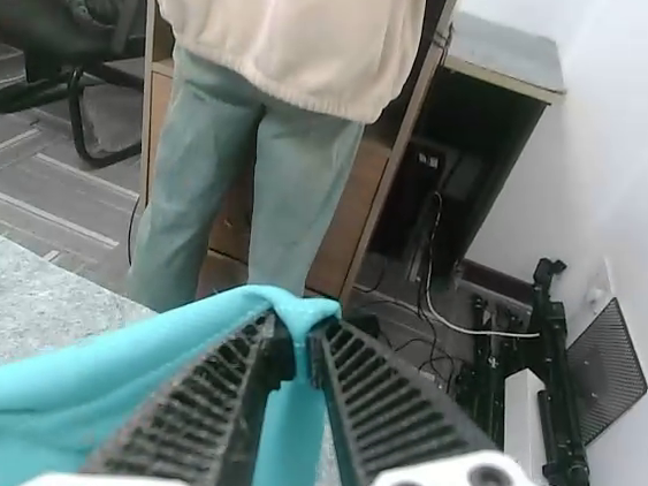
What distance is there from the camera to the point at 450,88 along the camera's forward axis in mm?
1384

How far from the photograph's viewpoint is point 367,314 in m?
1.541

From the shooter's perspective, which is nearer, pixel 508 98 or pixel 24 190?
pixel 508 98

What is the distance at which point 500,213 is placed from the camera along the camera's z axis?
5.377ft

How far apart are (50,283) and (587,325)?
1331mm

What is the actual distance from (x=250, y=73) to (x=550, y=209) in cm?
112.7

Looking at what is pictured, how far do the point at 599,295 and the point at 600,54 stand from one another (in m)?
0.623

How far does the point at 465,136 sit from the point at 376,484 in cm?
148.2

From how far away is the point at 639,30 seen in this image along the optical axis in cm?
127.3

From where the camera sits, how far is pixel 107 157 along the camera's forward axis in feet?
5.821

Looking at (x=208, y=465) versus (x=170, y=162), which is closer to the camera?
(x=208, y=465)

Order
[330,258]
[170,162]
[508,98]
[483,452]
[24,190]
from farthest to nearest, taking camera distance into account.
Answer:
[24,190], [508,98], [330,258], [170,162], [483,452]

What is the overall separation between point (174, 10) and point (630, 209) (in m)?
1.210

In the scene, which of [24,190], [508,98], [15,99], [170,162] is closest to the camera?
[170,162]

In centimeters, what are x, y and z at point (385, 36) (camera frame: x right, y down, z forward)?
(8.3, -28.3, 71.3)

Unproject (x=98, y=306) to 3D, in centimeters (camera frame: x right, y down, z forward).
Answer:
(-16.1, 4.6, 37.6)

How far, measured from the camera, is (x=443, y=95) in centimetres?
140.0

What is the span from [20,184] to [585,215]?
1.672 meters

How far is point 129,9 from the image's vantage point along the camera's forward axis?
1583mm

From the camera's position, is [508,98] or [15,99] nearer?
[508,98]

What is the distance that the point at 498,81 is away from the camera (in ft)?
3.951

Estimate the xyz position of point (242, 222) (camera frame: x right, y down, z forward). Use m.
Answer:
(-0.175, -0.043, 1.119)

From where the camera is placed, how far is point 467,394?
1440mm
